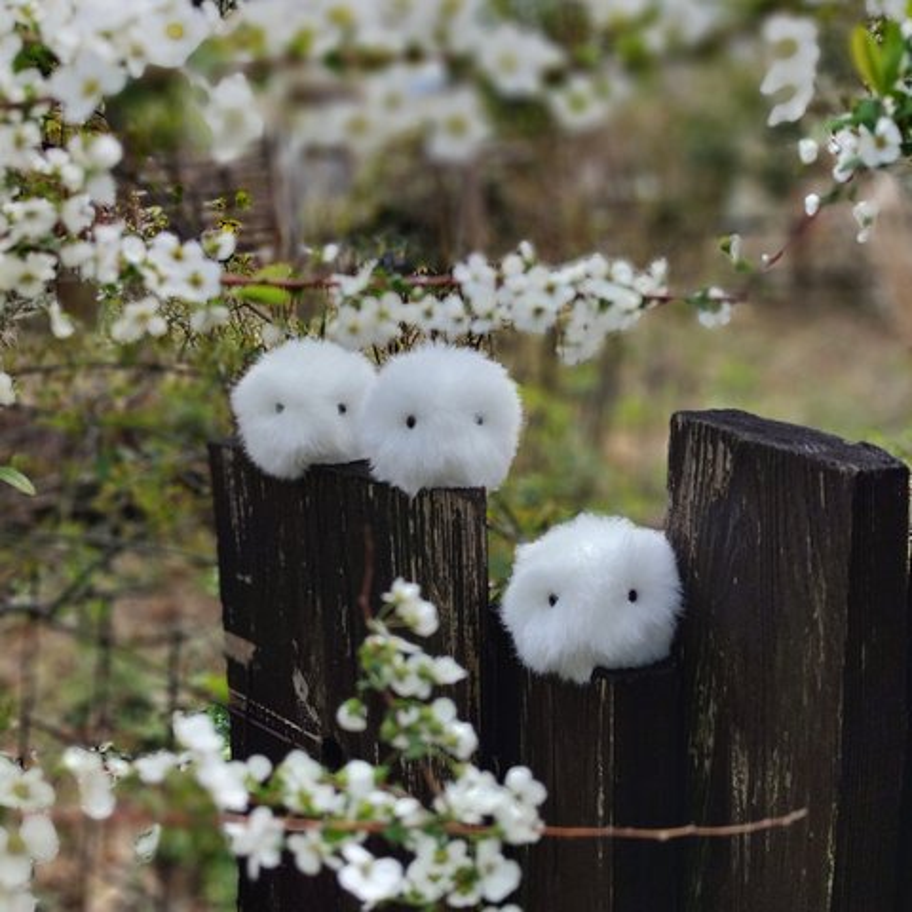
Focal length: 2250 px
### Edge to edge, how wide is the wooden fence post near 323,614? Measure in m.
0.085 meters

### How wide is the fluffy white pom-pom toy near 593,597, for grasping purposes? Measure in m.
0.052 meters

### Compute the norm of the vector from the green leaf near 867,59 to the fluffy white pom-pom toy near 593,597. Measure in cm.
16.8 centimeters

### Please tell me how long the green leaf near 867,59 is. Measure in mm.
19 millimeters

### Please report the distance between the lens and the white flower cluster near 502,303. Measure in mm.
685 millimeters

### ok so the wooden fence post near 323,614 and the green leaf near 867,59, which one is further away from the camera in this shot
the wooden fence post

